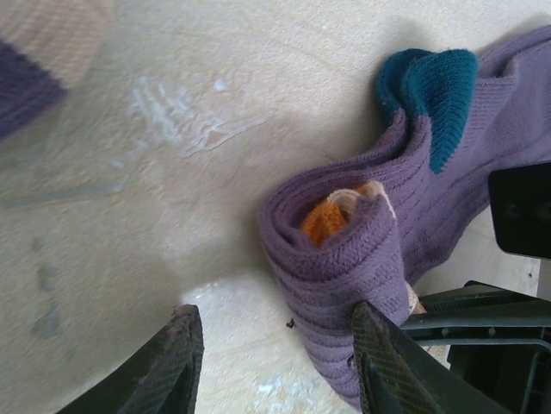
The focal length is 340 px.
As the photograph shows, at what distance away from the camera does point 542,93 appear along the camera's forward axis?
200mm

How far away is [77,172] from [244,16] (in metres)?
0.061

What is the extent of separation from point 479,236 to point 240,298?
165mm

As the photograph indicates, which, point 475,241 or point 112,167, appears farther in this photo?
point 475,241

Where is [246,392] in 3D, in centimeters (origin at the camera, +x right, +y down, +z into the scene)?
(-0.9, 6.8, 12.2)

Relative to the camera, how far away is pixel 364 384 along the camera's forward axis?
0.271 ft

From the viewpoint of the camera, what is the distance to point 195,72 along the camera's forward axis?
0.291ft

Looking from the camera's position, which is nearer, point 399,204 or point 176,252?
point 176,252

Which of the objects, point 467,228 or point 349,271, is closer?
point 349,271

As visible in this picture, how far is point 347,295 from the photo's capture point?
0.292ft

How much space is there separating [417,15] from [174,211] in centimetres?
12.2

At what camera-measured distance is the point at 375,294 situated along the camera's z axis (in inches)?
3.66

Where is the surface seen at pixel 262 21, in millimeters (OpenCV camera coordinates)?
(-3, -53, 96)

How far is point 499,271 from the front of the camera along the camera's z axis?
23.2 centimetres

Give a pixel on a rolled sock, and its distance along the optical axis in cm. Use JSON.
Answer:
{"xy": [344, 259], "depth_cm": 8.5}

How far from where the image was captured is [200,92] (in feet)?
0.297

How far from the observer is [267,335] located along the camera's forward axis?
12.2cm

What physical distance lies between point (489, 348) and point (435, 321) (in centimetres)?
3.4
